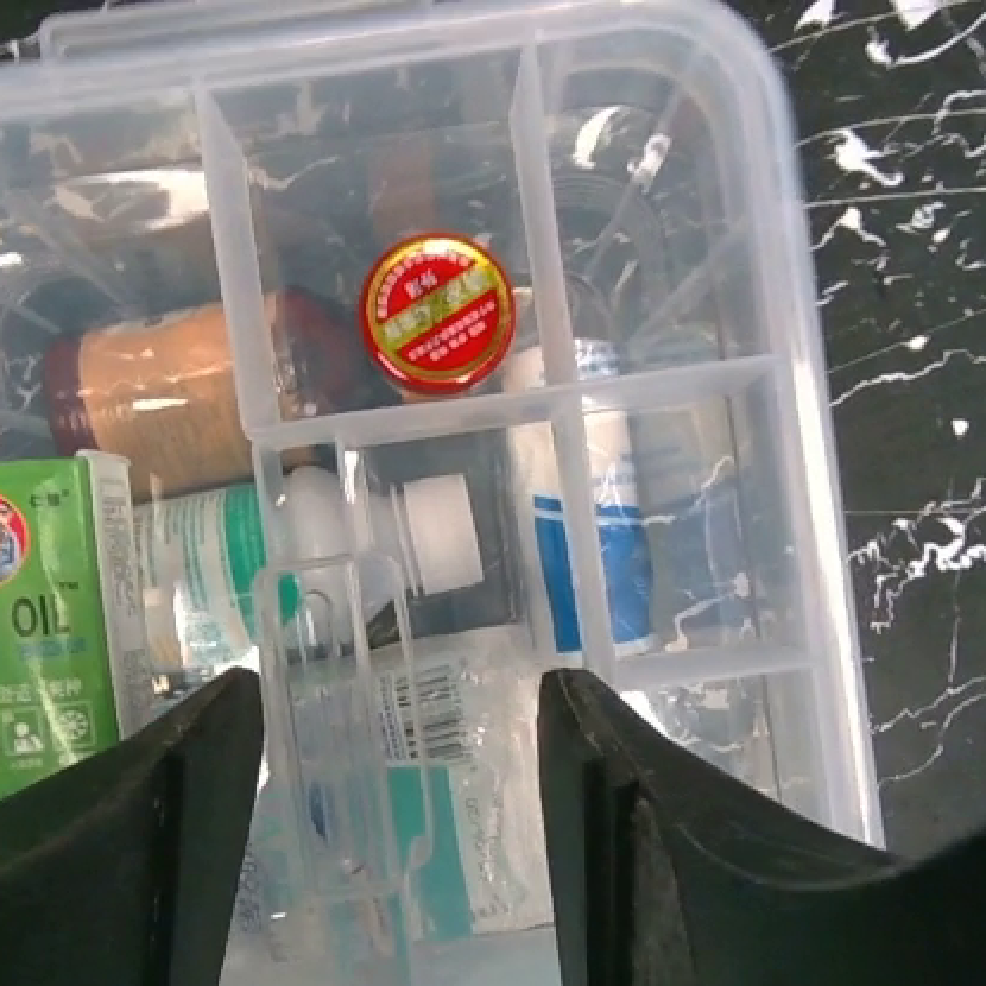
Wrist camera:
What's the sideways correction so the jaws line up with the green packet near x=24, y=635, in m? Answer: left 0.056
